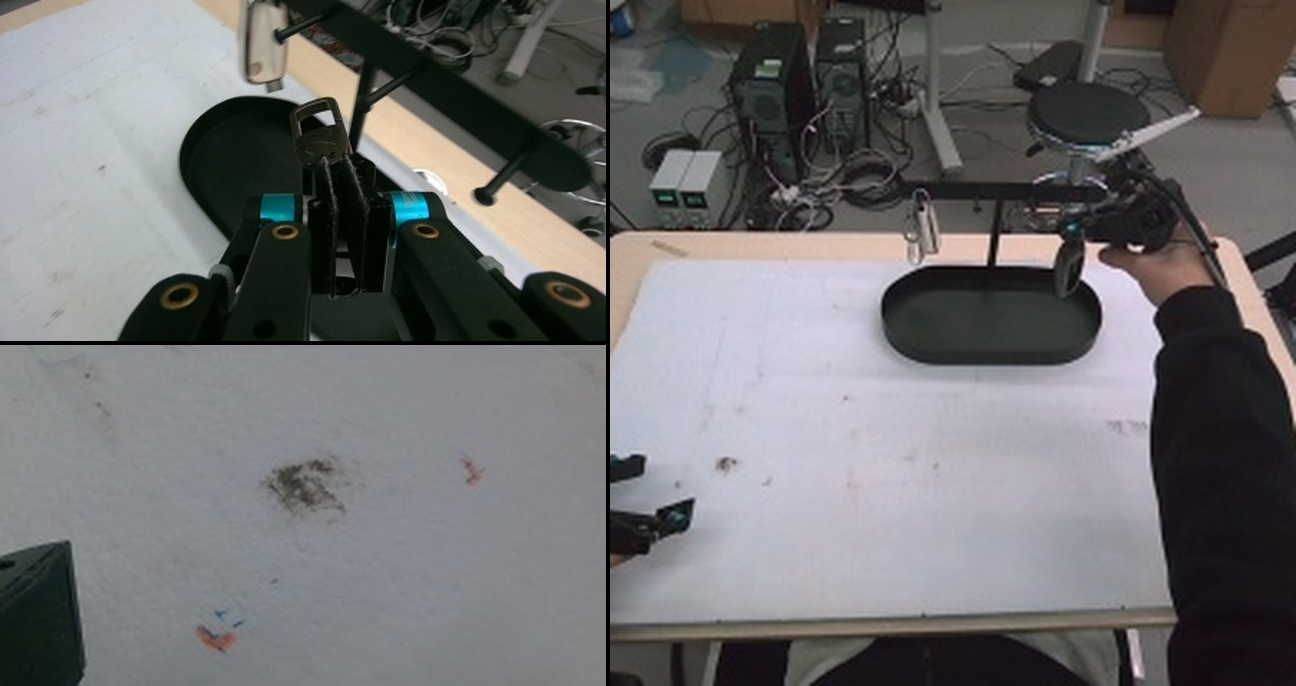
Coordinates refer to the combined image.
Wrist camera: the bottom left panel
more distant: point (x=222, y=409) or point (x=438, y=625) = point (x=222, y=409)
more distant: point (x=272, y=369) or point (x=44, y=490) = point (x=272, y=369)
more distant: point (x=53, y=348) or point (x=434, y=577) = point (x=53, y=348)
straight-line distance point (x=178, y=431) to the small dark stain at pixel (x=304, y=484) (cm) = 4
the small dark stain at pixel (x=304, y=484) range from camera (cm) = 16
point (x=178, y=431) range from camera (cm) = 16
